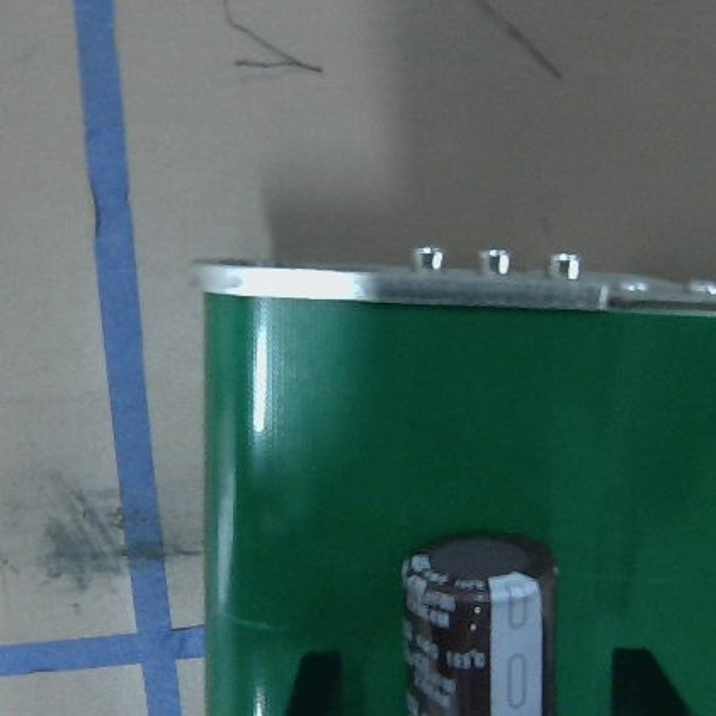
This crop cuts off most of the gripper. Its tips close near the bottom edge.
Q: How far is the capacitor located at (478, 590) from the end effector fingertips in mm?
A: 25 millimetres
